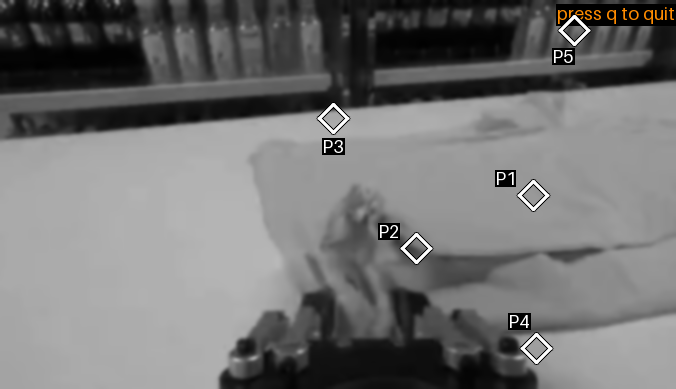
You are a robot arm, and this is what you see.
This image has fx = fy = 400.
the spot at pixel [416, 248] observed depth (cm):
26
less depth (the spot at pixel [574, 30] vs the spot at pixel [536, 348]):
spot at pixel [536, 348]
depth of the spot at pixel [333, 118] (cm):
51
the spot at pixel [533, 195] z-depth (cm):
33
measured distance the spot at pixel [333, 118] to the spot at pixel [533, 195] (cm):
27
